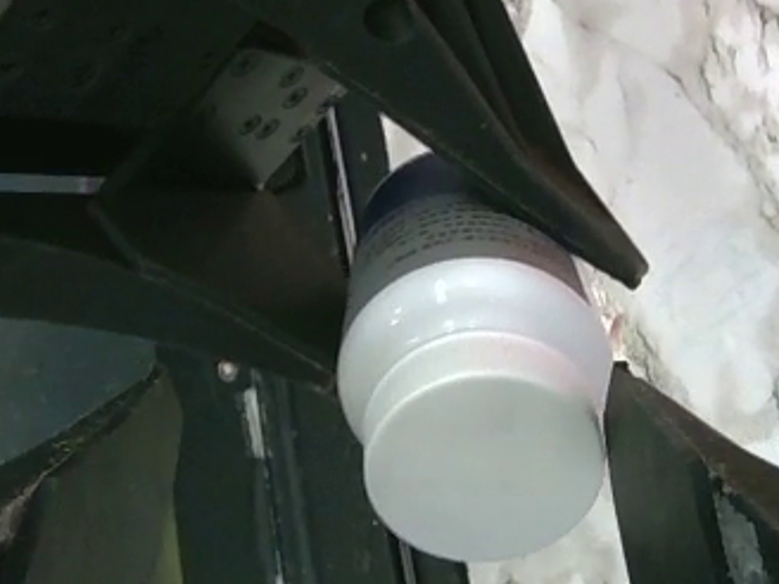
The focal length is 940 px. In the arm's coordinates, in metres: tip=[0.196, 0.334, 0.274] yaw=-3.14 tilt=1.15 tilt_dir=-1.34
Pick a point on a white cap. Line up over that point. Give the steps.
White cap: pixel (483, 428)
Going straight down, the gripper lands at: (391, 396)
Error right in the picture ~ 0.013 m
Error up in the picture ~ -0.005 m
Picture right, in the arm's axes = (cos(yaw), sin(yaw)) = (cos(-3.14), sin(-3.14)) = (-1.000, -0.002)
Picture up, in the arm's axes = (-sin(yaw), cos(yaw)) = (0.002, -1.000)
Move = error right * picture right + error up * picture up = 0.013 * (-1.000, -0.002) + (-0.005) * (0.002, -1.000) = (-0.013, 0.005) m
New position = tip + move = (0.196, 0.334) + (-0.013, 0.005) = (0.183, 0.339) m
Distance to move = sqrt((-0.013)**2 + 0.005**2) = 0.014 m
Lined up to begin with (within 0.02 m)? 0.014 < 0.02, so yes
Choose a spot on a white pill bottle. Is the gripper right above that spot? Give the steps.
White pill bottle: pixel (473, 357)
Going straight down, the gripper lands at: (391, 396)
Error right in the picture ~ 0.014 m
Error up in the picture ~ 0.006 m
Picture right, in the arm's axes = (cos(yaw), sin(yaw)) = (cos(-3.14), sin(-3.14)) = (-1.000, -0.002)
Picture up, in the arm's axes = (-sin(yaw), cos(yaw)) = (0.002, -1.000)
Move = error right * picture right + error up * picture up = 0.014 * (-1.000, -0.002) + 0.006 * (0.002, -1.000) = (-0.014, -0.006) m
New position = tip + move = (0.196, 0.334) + (-0.014, -0.006) = (0.182, 0.328) m
Distance to move = sqrt((-0.014)**2 + (-0.006)**2) = 0.015 m
Lined up (within 0.02 m)? 0.015 < 0.02, so yes
